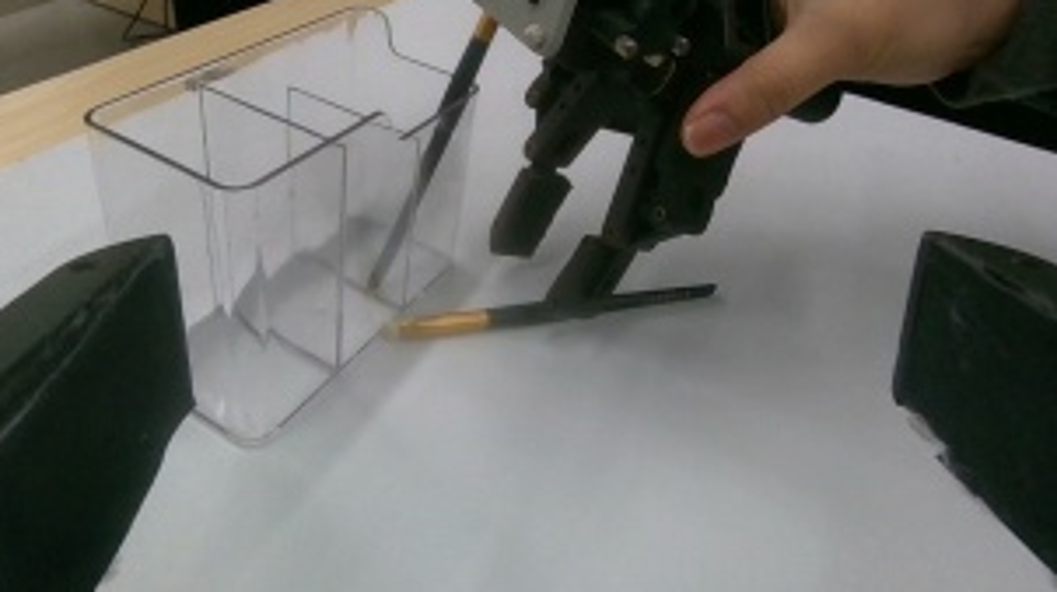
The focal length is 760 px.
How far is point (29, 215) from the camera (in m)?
0.33
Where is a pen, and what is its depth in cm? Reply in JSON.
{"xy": [456, 324], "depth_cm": 29.4}
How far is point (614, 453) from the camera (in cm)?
25.7
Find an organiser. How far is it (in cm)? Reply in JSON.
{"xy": [260, 152], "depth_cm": 25.0}
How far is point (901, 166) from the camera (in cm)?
46.1
